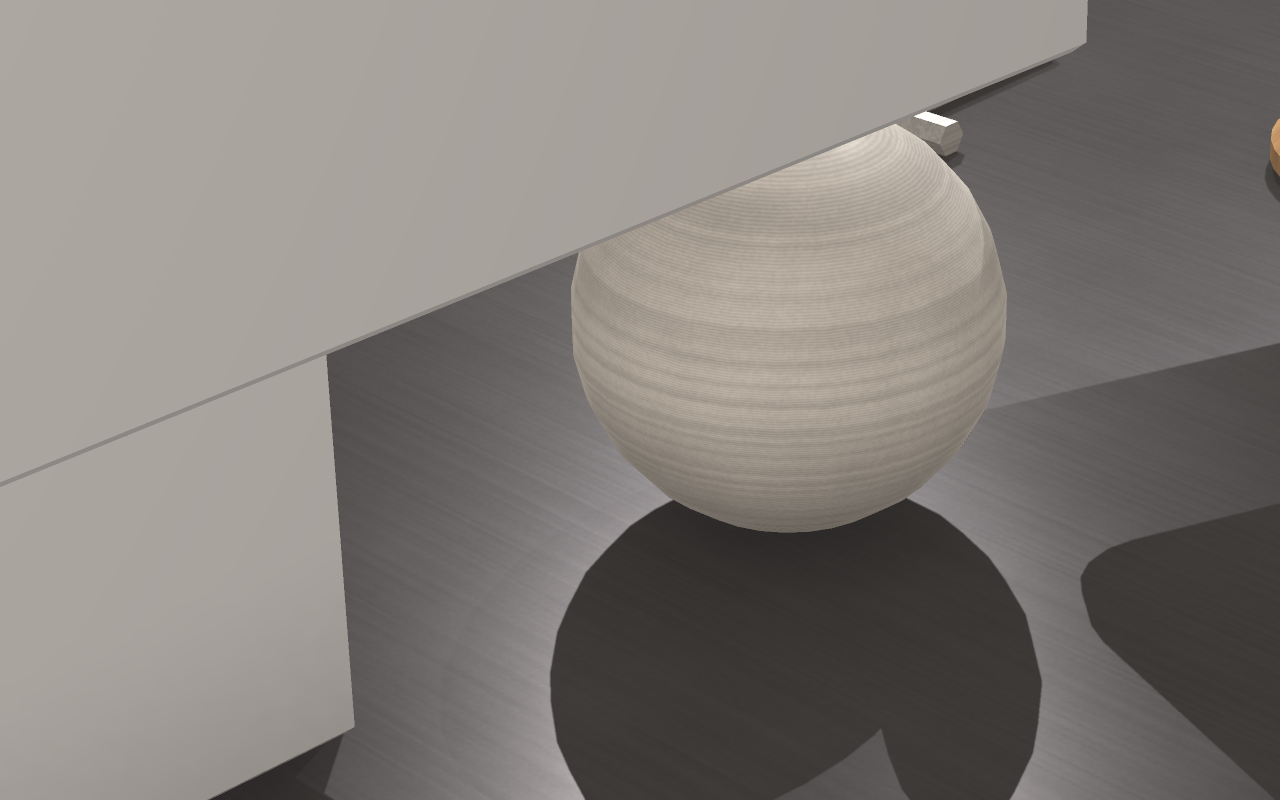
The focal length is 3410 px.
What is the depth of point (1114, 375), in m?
0.598
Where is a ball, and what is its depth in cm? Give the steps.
Pixel: (798, 337)
Edges: (606, 431), (1001, 271)
Apparent size = sqrt((1001 - 606)^2 + (431 - 271)^2) = 426 px
Physical size ≈ 6.6 cm
Depth = focal length * physical size / apparent size = 3410 * 6.6 / 426 = 52.8 cm
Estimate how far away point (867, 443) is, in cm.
51.7
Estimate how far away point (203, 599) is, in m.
0.461
